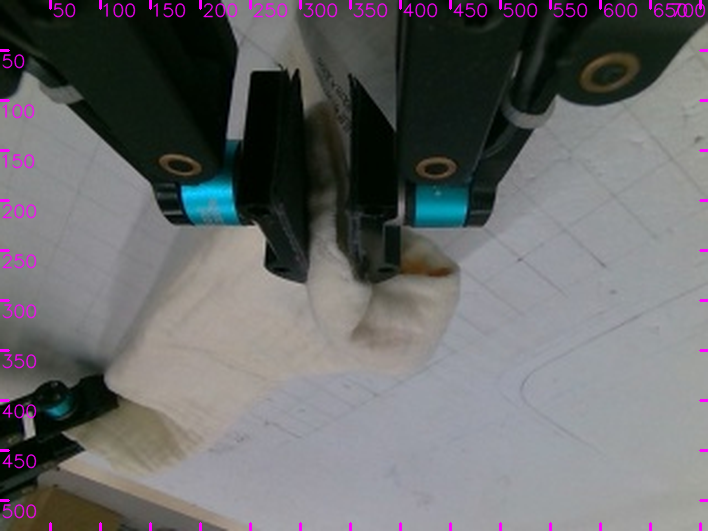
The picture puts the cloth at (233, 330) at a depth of 21 cm.
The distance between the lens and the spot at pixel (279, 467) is 35 cm.
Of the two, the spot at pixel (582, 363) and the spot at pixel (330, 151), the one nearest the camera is the spot at pixel (330, 151).
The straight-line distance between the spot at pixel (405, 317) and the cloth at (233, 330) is 10 cm.
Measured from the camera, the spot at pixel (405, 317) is 15 cm away.
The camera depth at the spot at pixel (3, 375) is 32 cm.
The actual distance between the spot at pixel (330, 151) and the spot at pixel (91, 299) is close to 19 cm.
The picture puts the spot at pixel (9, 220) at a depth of 21 cm.
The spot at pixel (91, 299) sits 24 cm from the camera.
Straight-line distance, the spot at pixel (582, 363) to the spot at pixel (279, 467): 23 cm.
